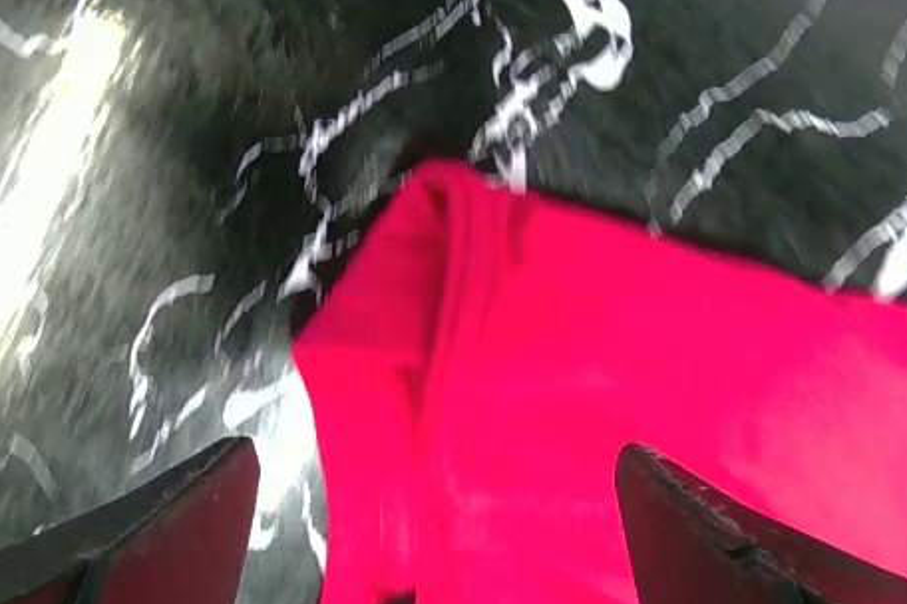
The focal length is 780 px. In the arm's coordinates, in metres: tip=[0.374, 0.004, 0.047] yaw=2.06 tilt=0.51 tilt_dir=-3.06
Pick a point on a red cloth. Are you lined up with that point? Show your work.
Red cloth: pixel (508, 338)
Spot straight below the gripper: (408, 399)
Error right in the picture ≈ 0.022 m
Error up in the picture ≈ 0.013 m
Picture right, in the arm's axes = (cos(yaw), sin(yaw)) = (cos(2.06), sin(2.06)) = (-0.470, 0.883)
Picture up, in the arm's axes = (-sin(yaw), cos(yaw)) = (-0.883, -0.470)
Move = error right × picture right + error up × picture up = 0.022 × (-0.470, 0.883) + 0.013 × (-0.883, -0.470) = (-0.022, 0.013) m
Goal = tip + move = (0.374, 0.004) + (-0.022, 0.013) = (0.352, 0.017) m
Length of the move = √((-0.022)² + 0.013²) = 0.026 m
Lined up (within 0.02 m)? 0.026 ≥ 0.02, so no
